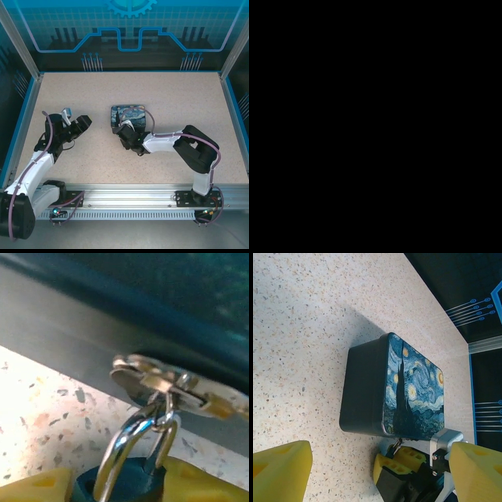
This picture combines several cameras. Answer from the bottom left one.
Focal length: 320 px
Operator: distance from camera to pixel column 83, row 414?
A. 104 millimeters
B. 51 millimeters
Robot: A.
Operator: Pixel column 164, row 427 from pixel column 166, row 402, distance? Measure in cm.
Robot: 0.7 centimeters
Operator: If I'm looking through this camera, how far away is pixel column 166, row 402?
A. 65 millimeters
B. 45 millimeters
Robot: A.
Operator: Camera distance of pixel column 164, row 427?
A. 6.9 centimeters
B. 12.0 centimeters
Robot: A.
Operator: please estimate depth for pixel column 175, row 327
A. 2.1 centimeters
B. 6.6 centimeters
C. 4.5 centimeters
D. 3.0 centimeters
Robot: C.
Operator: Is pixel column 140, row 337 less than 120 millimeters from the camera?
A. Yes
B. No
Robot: A.
